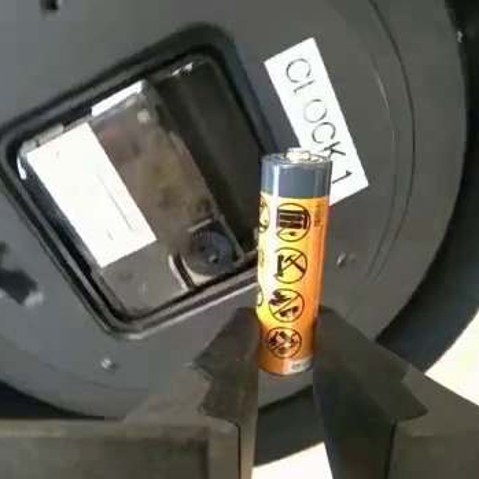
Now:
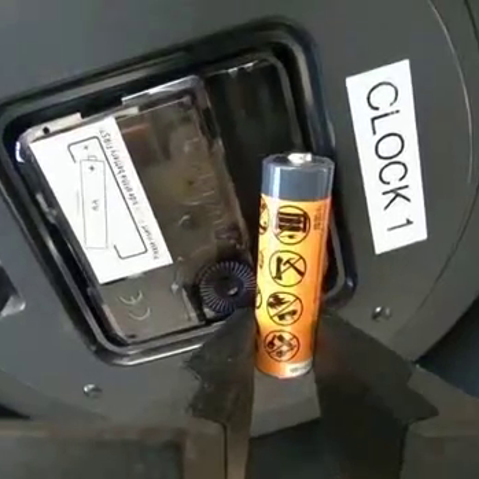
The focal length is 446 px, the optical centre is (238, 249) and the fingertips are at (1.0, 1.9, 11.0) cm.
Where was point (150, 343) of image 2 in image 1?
[151, 317]
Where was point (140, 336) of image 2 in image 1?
[142, 310]
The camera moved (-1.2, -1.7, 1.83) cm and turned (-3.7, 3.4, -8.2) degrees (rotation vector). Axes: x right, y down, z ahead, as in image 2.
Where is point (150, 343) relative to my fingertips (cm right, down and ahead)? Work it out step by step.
Match in image 1: (151, 317)
Lens distortion: small
Corrected for the turn = (151, 317) rotated by (3.7, -3.4, 8.2) degrees = (117, 274)
Parallax in y = 274 − 343 = -69 px
Pixels from centre = 274 − 249 = 25 px
Depth = (focal length × move down − pixels from centre × move ahead) / parallax = (446 × (-1.7) − 25 × 1.83) / (-69) = (-758.2 − 45.75) / (-69) = -803.95 / (-69) = 11.7 cm
Right of the camera = (x − centre x) × depth / focal length = (150 − 238) × 11.7 / 446 = -2.3 cm
Down from the camera = (y − centre y) × depth / focal length = (343 − 249) × 11.7 / 446 = 2.5 cm
From the fingertips = (right, down, depth) − fingertips = (-2.3, 2.5, 11.7) − (1.0, 1.9, 11.0) = (-3.3, 0.6, 0.7) cm
Is that point where the fingertips would close? maybe
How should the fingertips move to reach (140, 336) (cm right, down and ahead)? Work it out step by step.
Match in image 1: (142, 310)
Lens distortion: small
Corrected for the turn = (142, 310) rotated by (3.7, -3.4, 8.2) degrees = (109, 265)
Parallax in y = 265 − 336 = -71 px
Pixels from centre = 265 − 249 = 16 px
Depth = (focal length × move down − pixels from centre × move ahead) / parallax = (446 × (-1.7) − 16 × 1.83) / (-71) = (-758.2 − 29.28) / (-71) = -787.48 / (-71) = 11.1 cm
Right of the camera = (x − centre x) × depth / focal length = (140 − 238) × 11.1 / 446 = -2.4 cm
Down from the camera = (y − centre y) × depth / focal length = (336 − 249) × 11.1 / 446 = 2.2 cm
From the fingertips = (right, down, depth) − fingertips = (-2.4, 2.2, 11.1) − (1.0, 1.9, 11.0) = (-3.4, 0.3, 0.1) cm
Is that point where the fingertips would close? maybe
